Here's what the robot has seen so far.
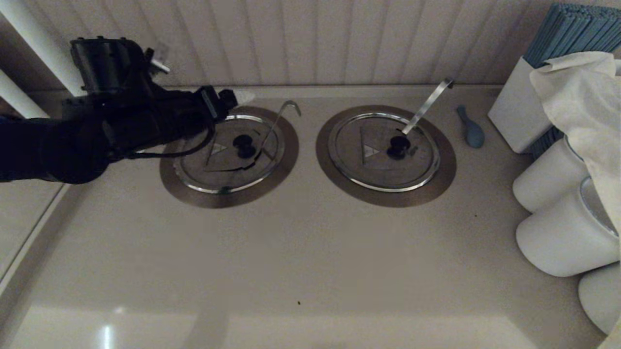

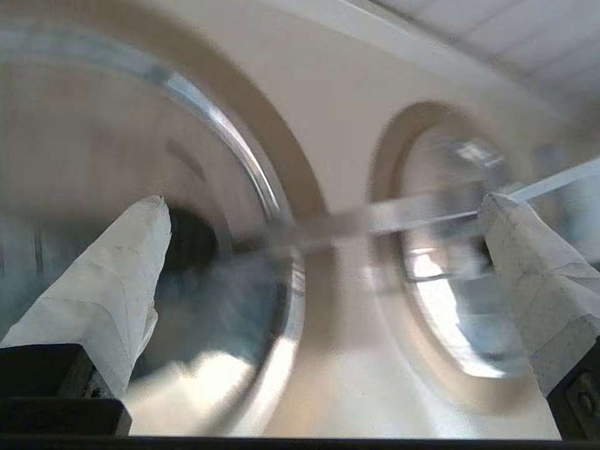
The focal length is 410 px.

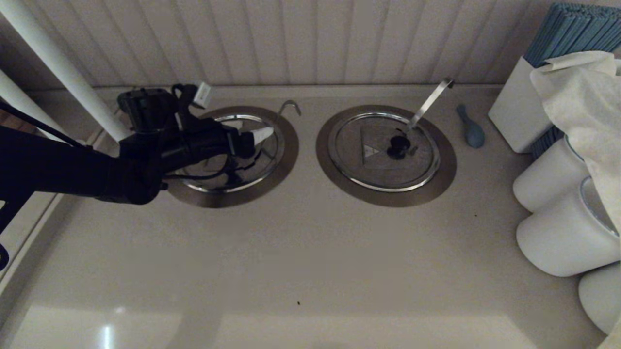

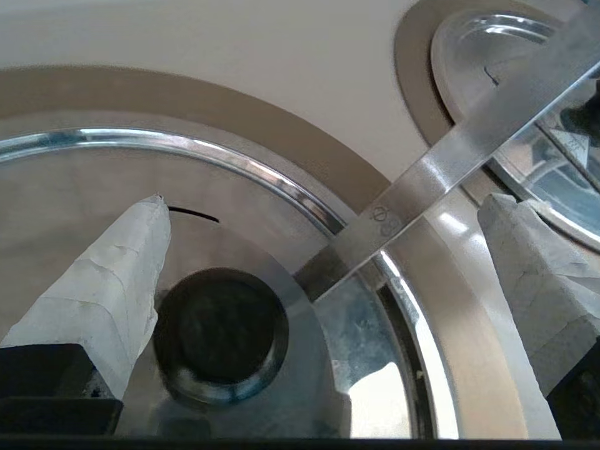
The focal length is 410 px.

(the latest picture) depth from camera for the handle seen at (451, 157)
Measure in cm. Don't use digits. Thirteen centimetres
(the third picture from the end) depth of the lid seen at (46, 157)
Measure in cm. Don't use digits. Twenty-one centimetres
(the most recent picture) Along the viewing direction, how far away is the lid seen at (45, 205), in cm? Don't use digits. Sixteen centimetres
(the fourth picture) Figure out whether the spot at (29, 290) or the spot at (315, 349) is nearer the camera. The spot at (29, 290)
